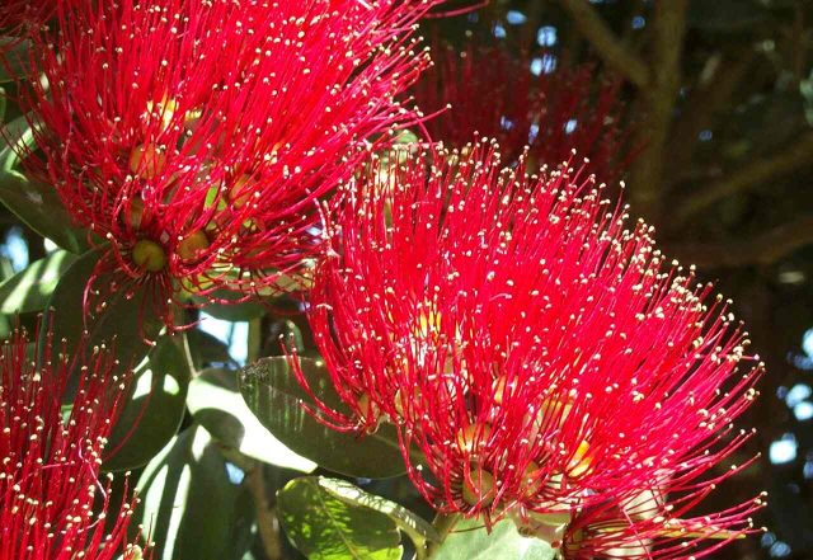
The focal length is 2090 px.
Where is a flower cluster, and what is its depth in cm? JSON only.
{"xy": [526, 106], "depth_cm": 58.9}
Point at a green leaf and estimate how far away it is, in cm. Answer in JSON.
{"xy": [310, 432], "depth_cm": 46.6}
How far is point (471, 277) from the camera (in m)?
0.45
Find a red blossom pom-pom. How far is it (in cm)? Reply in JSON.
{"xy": [529, 343], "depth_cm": 44.6}
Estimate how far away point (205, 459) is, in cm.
49.7
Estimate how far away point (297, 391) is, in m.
0.47
